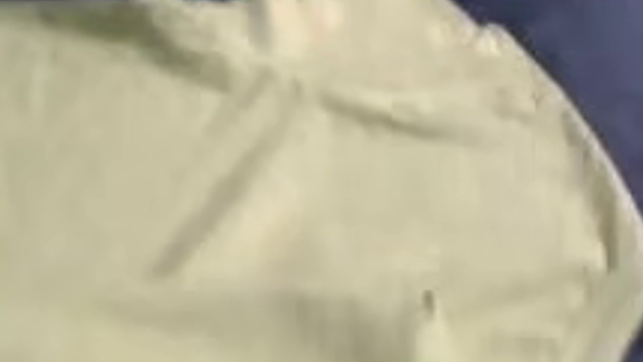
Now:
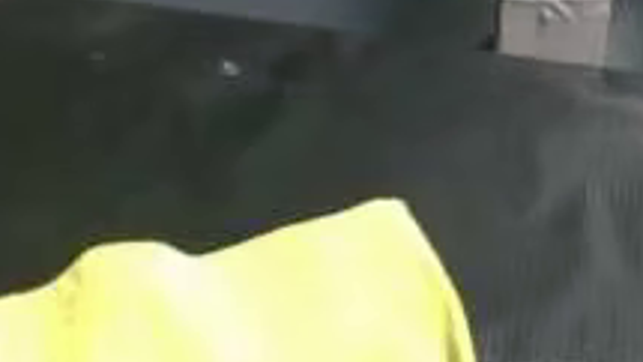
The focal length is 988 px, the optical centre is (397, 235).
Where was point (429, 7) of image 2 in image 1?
hidden
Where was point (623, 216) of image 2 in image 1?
[502, 24]
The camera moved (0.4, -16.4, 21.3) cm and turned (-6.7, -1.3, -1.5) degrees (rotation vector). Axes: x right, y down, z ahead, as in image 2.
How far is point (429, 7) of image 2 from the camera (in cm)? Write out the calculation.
In image 1: hidden, so can't triangulate
Estimated depth ≈ 193.3 cm
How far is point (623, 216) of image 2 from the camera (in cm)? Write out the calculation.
In image 1: (502, 24)
Lens distortion: small
With the camera's turn undone = (502, 24) rotated by (6.7, 1.3, 1.5) degrees = (536, -98)
Parallax in y = -98 - 216 = -314 px
Pixels from centre = -98 - 235 = -333 px
Depth = (focal length * move down - pixels from centre * move ahead) / parallax = (988 * (-16.4) - (-333) * 21.3) / (-314) = (-16203.2 - (-7092.9)) / (-314) = -9110.3 / (-314) = 29.0 cm
